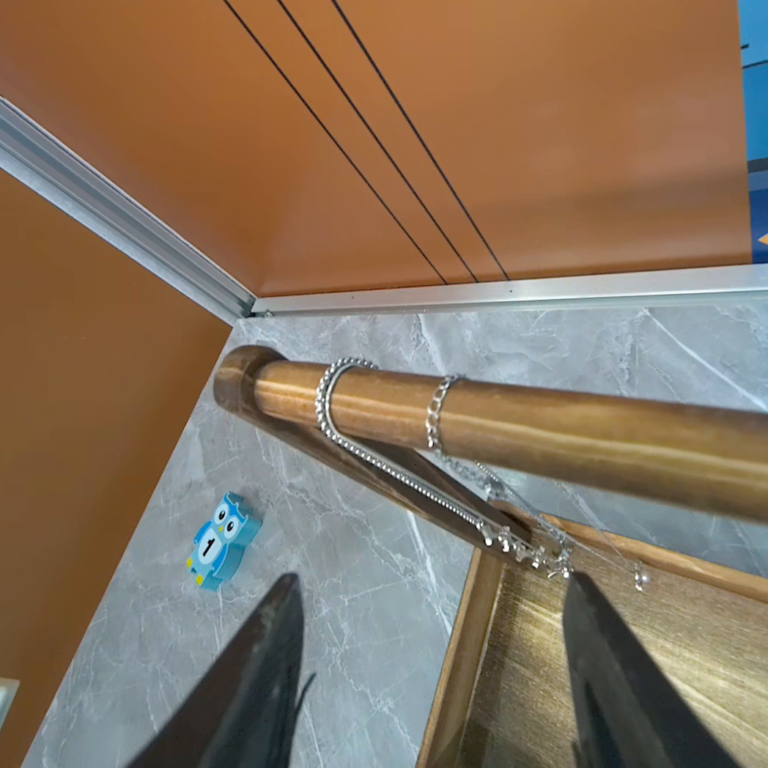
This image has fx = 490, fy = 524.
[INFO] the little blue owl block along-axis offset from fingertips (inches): 10.2
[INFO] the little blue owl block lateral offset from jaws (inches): 7.8 left
